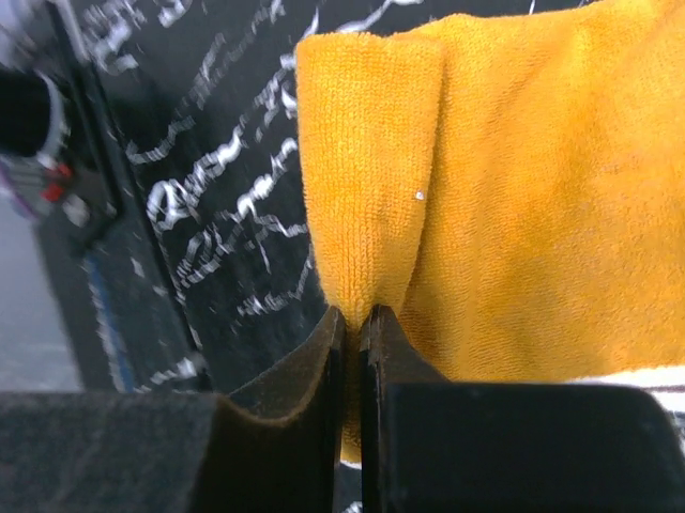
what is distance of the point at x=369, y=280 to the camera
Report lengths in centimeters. Roughly 13.3 cm from the viewpoint.
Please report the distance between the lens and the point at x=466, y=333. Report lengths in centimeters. Estimated at 16.2 cm.
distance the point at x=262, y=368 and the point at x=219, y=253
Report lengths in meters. It's about 0.070 m.
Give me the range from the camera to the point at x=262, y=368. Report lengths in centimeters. It's roughly 25.4 cm from the lens.
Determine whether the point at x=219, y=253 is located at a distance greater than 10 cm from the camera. yes
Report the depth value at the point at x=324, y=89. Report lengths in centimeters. About 13.8 cm.
